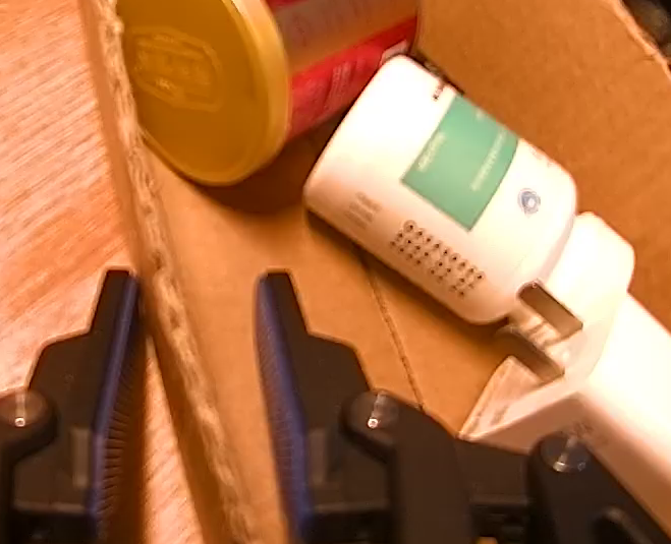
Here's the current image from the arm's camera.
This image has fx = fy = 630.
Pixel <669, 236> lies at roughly 14.3 centimeters from the camera.
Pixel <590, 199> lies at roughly 16.3 centimeters from the camera.
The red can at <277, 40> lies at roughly 11.1 centimeters from the camera.
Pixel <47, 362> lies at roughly 9.0 centimeters from the camera.
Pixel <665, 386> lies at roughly 10.9 centimeters from the camera.
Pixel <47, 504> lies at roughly 6.7 centimeters from the camera.
